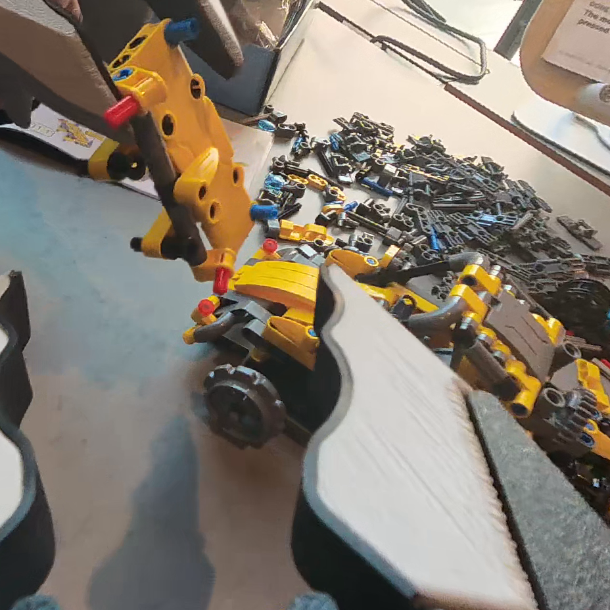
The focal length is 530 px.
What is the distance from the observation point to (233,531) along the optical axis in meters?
0.214

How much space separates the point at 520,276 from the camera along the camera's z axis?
0.401 meters

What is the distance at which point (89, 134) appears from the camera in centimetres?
34.4

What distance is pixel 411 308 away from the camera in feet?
0.821

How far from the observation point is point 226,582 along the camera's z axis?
20.0 cm

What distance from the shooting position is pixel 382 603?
0.068 meters
